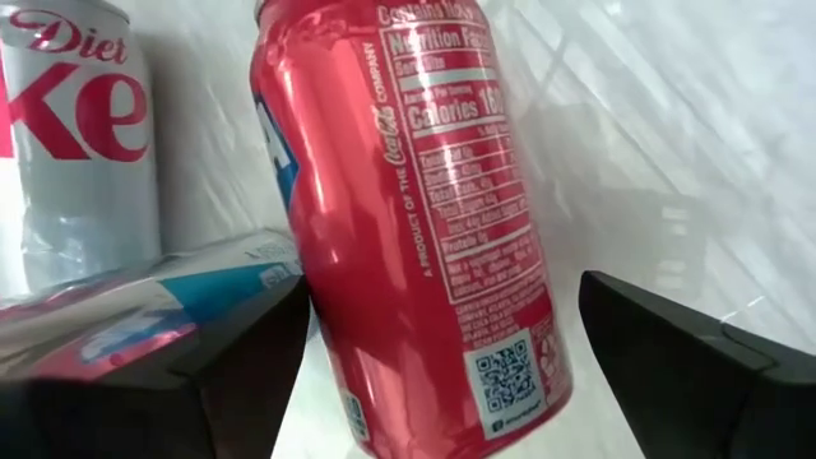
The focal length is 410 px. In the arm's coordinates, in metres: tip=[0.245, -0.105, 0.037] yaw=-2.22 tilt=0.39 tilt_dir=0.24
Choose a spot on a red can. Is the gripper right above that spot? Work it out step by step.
Red can: at (408, 218)
Where the gripper would land: (445, 299)
Gap right in the image ≈ -0.004 m
Gap up in the image ≈ 0.023 m
Image right, in the arm's axes = (cos(yaw), sin(yaw)) = (cos(-2.22), sin(-2.22)) = (-0.605, -0.797)
Image up, in the arm's axes = (-sin(yaw), cos(yaw)) = (0.797, -0.605)
Move = gap right * image right + gap up * image up = -0.004 * (-0.605, -0.797) + 0.023 * (0.797, -0.605) = (0.021, -0.011) m
Goal = tip + move = (0.245, -0.105) + (0.021, -0.011) = (0.266, -0.116) m
Length of the move = sqrt(0.021^2 + (-0.011)^2) = 0.024 m
Lined up (within 0.02 m)? 0.024 >= 0.02, so no
